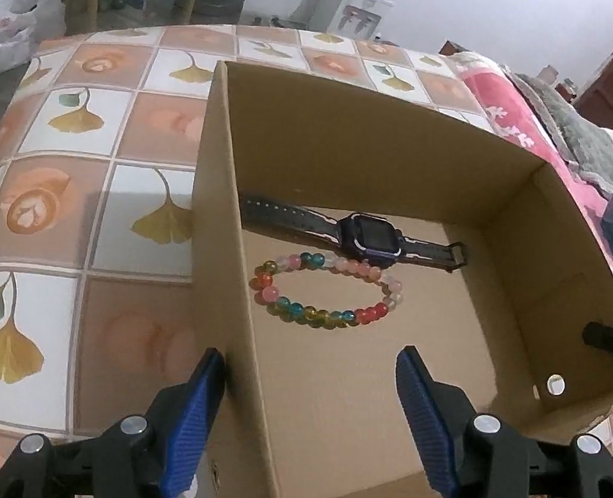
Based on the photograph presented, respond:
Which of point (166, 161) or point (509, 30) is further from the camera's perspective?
point (509, 30)

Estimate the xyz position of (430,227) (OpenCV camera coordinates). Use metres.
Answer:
(0.108, -0.020, 0.308)

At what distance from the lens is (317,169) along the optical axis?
0.243 m

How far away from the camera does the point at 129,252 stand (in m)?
0.211

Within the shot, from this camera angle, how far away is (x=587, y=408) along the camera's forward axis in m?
0.187

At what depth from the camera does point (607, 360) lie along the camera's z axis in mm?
202

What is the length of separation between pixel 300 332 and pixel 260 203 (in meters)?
0.089

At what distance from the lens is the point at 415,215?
30.3cm

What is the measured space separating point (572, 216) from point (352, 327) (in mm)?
210

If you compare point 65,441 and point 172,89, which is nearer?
point 65,441

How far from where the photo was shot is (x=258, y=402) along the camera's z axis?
0.087 meters

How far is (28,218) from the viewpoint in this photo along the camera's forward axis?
192 mm

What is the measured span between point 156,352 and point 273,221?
0.367 feet

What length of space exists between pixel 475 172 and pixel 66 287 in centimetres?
30.7

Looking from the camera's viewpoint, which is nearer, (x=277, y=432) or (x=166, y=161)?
(x=277, y=432)

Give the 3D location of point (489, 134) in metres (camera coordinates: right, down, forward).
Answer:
(0.138, -0.088, 0.242)

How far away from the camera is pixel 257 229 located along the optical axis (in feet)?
0.798

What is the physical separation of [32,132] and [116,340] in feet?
0.650

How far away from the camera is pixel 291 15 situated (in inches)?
62.60

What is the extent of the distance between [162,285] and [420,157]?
196mm

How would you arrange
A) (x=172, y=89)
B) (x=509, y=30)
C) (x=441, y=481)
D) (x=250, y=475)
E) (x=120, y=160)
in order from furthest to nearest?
(x=509, y=30), (x=172, y=89), (x=120, y=160), (x=250, y=475), (x=441, y=481)

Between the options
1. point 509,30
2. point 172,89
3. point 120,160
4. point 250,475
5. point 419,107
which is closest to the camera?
point 250,475

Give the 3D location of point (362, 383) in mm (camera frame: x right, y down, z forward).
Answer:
(34, 82, 210)
